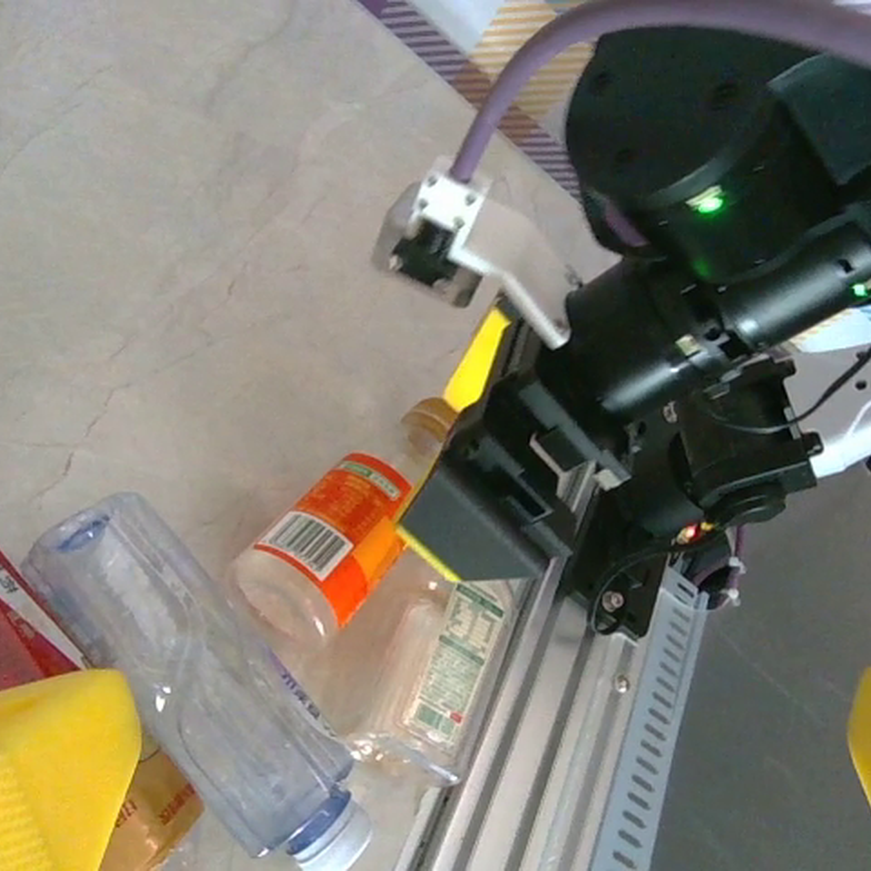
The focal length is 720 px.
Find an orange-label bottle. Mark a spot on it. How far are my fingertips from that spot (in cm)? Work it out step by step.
Where the fingertips would meet: at (492, 707), depth ≈ 9.3 cm
Orange-label bottle: at (338, 536), depth ≈ 32.4 cm
Ahead = object depth - fingertip depth = 32.4 - 9.3 = 23.1 cm
Right of the fingertips ≈ -6.8 cm
Down from the fingertips ≈ 0.9 cm
Distance = sqrt(ahead^2 + right^2 + down^2) = sqrt(23.1^2 + (-6.8)^2 + 0.9^2) = 24.1 cm
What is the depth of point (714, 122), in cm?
16.6
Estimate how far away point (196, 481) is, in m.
0.36
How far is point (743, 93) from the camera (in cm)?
16.2
